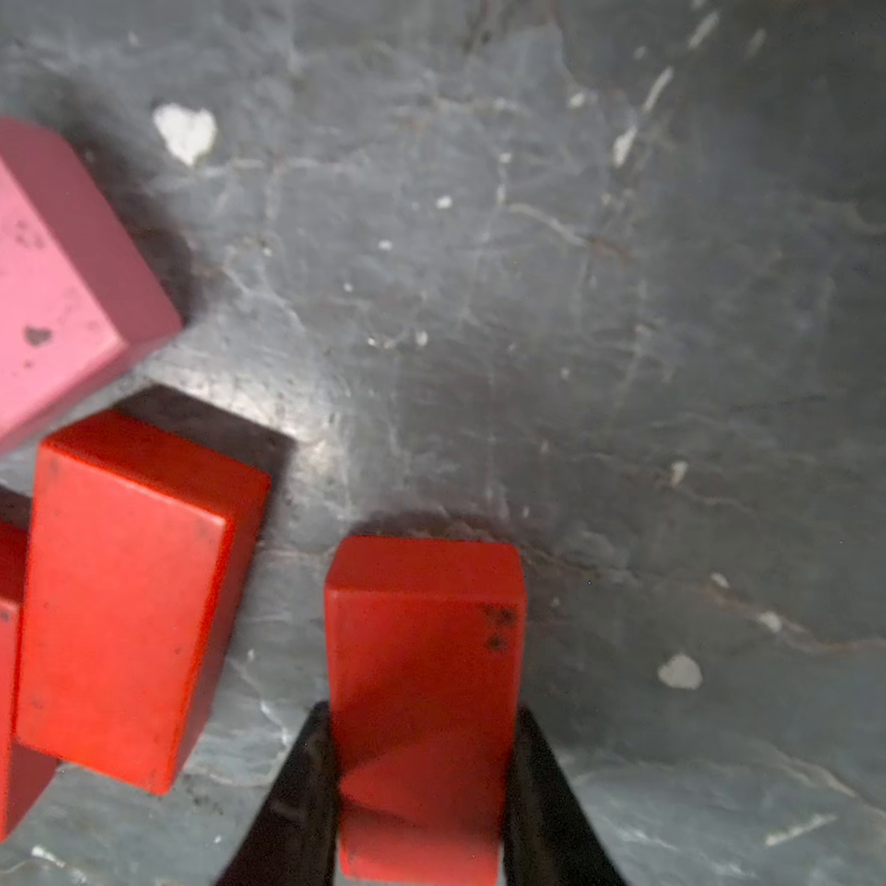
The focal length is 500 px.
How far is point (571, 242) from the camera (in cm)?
6.8
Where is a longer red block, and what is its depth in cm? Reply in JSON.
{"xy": [148, 512], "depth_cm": 7.2}
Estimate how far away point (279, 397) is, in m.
0.08
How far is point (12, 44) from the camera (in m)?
0.07
